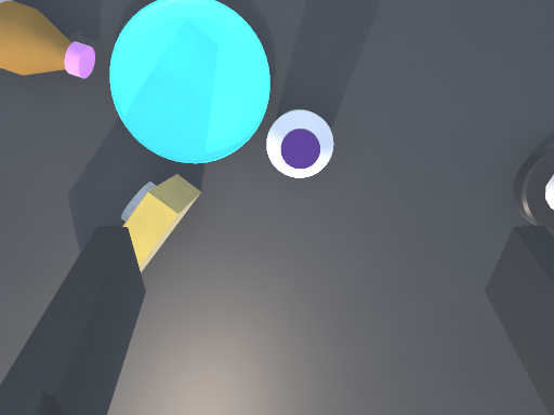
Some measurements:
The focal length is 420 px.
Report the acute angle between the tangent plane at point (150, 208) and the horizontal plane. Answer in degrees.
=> 0°
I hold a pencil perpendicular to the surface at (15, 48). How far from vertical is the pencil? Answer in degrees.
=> 29°
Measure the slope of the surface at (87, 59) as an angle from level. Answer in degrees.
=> 90°
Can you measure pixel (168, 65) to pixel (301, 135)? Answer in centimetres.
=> 19 centimetres
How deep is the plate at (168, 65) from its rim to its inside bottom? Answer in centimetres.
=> 1 centimetre
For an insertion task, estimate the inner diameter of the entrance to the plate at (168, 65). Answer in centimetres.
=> 16 centimetres
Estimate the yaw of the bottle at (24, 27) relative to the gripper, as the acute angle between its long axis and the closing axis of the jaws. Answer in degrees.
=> 19°
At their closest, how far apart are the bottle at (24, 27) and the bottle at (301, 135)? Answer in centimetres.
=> 18 centimetres
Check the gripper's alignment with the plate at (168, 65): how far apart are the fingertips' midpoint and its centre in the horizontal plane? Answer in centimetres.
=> 12 centimetres
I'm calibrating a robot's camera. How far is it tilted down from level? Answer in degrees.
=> 76°
